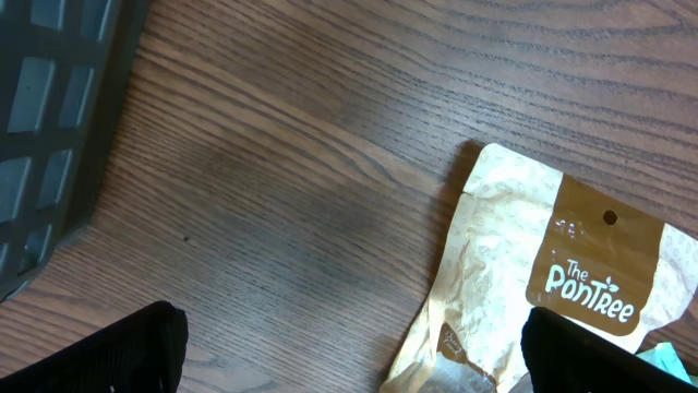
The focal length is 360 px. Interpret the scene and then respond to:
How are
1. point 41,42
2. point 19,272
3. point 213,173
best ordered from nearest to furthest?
point 41,42 → point 19,272 → point 213,173

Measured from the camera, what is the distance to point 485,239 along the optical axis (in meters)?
0.17

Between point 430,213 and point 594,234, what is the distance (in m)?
0.08

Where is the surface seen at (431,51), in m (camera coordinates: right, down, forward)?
(0.043, -0.077, 0.186)

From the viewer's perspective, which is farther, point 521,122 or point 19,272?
point 521,122

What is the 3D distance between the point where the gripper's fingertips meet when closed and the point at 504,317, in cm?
11.1

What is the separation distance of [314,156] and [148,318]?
12.9 cm

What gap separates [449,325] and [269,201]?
12.1 centimetres

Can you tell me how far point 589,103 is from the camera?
0.19 m

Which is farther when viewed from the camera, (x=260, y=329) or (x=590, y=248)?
(x=260, y=329)

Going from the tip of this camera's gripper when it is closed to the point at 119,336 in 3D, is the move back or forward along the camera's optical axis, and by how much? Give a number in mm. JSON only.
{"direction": "back", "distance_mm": 23}

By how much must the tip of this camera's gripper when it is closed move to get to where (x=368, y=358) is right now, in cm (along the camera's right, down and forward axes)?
(1.2, 6.8, 12.8)

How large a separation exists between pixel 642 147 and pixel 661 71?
0.04 metres

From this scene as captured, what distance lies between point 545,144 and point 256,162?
16.0 centimetres

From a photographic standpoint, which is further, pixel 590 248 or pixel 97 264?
pixel 97 264

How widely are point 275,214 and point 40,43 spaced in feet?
0.40

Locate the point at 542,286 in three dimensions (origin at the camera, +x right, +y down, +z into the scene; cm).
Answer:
(9.4, 4.3, 17.2)

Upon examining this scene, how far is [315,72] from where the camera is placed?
189 millimetres

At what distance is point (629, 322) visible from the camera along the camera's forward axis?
18.1 centimetres

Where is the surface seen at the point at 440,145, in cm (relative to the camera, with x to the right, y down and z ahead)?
(4.9, -2.9, 19.5)

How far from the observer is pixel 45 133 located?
13.1 cm

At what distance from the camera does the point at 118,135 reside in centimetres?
19.8

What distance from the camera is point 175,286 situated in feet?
0.71

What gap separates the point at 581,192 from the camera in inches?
7.03

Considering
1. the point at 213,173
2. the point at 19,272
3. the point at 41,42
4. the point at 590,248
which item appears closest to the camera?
the point at 41,42

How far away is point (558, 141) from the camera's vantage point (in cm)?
19.3

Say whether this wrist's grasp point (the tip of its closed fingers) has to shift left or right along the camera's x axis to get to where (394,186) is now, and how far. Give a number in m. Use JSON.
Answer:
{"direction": "right", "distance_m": 0.026}
